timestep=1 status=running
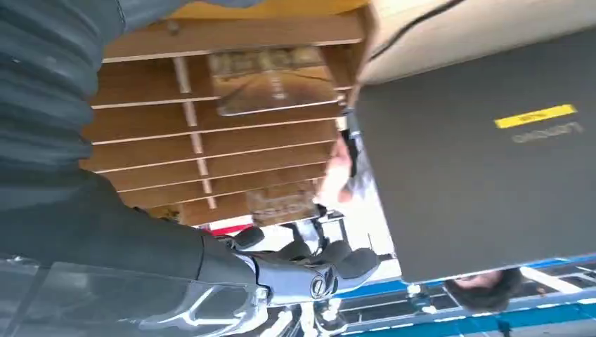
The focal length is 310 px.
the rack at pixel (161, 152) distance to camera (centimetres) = 20.6
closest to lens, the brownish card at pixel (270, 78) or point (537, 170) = brownish card at pixel (270, 78)
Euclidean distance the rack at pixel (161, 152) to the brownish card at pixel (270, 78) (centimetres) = 10.4
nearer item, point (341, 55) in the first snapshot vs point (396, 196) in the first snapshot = point (341, 55) in the first snapshot
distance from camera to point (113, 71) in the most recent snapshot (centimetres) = 16.3
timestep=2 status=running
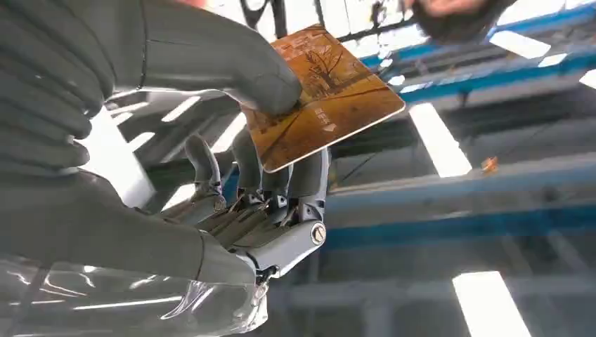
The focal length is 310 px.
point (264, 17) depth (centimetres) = 162.2
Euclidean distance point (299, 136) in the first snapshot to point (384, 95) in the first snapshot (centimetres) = 20.9
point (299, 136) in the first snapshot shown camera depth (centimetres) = 22.8
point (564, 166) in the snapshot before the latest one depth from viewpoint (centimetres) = 28.9
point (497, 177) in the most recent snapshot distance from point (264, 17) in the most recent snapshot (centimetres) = 190.4
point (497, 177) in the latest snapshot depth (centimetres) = 216.0
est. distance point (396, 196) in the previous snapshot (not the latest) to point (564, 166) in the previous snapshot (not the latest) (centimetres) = 15.9
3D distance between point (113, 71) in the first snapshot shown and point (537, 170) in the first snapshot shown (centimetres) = 36.2
